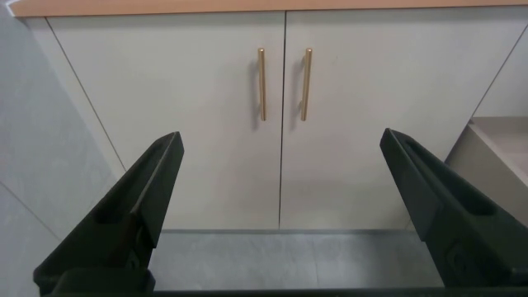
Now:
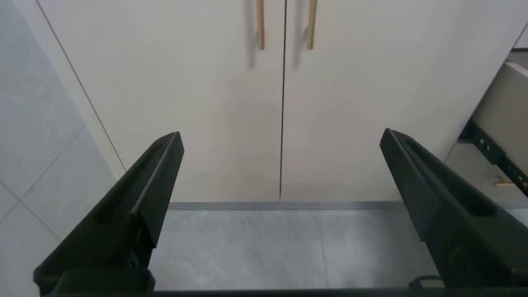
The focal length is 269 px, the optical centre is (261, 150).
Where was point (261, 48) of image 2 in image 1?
[263, 119]
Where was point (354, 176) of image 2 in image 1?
[344, 208]
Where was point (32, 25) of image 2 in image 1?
[72, 100]
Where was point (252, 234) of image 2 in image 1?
[253, 256]
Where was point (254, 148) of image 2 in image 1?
[256, 188]
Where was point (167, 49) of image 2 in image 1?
[184, 117]
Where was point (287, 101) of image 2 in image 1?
[285, 153]
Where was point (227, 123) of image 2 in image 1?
[233, 170]
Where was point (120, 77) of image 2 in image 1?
[143, 137]
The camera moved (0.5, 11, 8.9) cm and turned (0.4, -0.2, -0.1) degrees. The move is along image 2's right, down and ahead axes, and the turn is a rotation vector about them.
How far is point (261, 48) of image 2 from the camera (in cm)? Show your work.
Match in image 1: (263, 119)
Lens distortion: small
Without the rotation = (263, 119) rotated by (-0.4, 0.2, 0.1) degrees = (264, 121)
Disparity in y = 121 − 48 = 73 px
Pixels from centre = 121 − 150 = -29 px
Depth = (focal length × move down − pixels from centre × move ahead) / disparity = (269 × 11 − (-29) × 8.9) / 73 = (2959 − (-258.1)) / 73 = 3217.1 / 73 = 44.1 cm
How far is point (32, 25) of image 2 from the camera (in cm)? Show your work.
Match in image 1: (72, 100)
Lens distortion: small
Without the rotation = (72, 100) rotated by (-0.4, 0.2, 0.1) degrees = (74, 102)
Disparity in y = 102 − 25 = 77 px
Pixels from centre = 102 − 150 = -48 px
Depth = (focal length × move down − pixels from centre × move ahead) / disparity = (269 × 11 − (-48) × 8.9) / 77 = (2959 − (-427.2)) / 77 = 3386.2 / 77 = 44.0 cm
